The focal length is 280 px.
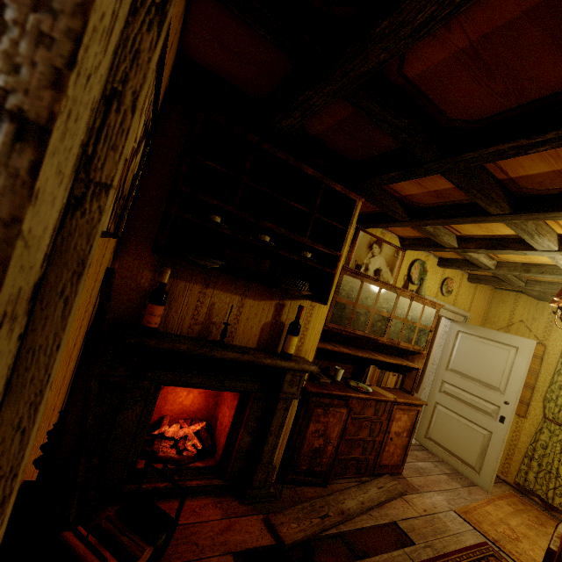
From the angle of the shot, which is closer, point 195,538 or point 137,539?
point 137,539

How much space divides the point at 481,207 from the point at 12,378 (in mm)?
2759

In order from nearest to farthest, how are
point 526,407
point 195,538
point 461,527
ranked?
point 195,538 → point 461,527 → point 526,407

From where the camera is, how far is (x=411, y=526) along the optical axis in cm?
268

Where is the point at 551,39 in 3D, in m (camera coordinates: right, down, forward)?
(0.94, -0.85, 0.98)

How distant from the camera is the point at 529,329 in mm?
4469

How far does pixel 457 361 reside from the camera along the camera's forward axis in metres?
4.43

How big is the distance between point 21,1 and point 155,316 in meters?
1.80

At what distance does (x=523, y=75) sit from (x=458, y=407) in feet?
14.7

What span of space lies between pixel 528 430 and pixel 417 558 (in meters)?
3.12

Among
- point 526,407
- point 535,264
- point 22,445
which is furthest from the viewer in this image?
point 526,407

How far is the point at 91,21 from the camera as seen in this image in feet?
0.89

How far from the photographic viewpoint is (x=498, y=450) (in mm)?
3713

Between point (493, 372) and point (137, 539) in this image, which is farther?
point (493, 372)

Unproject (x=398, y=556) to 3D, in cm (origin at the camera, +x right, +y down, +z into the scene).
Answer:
(95, 224, 229)

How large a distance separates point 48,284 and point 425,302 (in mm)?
3784

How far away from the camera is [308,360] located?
2596mm

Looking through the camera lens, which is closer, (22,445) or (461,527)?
(22,445)

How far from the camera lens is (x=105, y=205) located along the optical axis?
0.42 meters

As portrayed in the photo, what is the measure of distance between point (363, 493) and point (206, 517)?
1.64 metres

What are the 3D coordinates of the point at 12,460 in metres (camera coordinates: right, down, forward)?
(-0.39, 0.26, 0.41)

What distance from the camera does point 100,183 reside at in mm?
409

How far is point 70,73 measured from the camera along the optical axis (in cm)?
27
